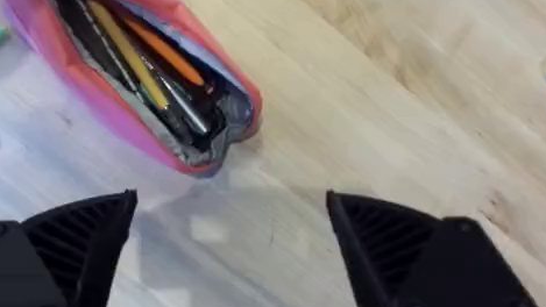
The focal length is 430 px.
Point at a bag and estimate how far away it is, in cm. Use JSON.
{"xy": [169, 93], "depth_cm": 33.2}
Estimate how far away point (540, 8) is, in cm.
39.6
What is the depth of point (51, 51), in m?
0.291
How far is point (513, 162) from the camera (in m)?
0.392
